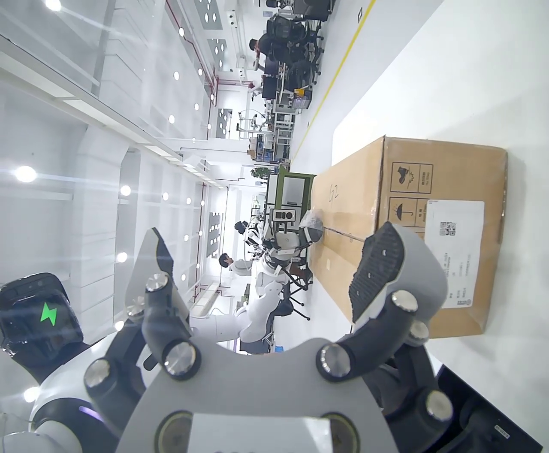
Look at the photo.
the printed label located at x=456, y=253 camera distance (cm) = 24
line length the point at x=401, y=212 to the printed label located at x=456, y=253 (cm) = 9
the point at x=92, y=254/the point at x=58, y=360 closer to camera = point at x=58, y=360
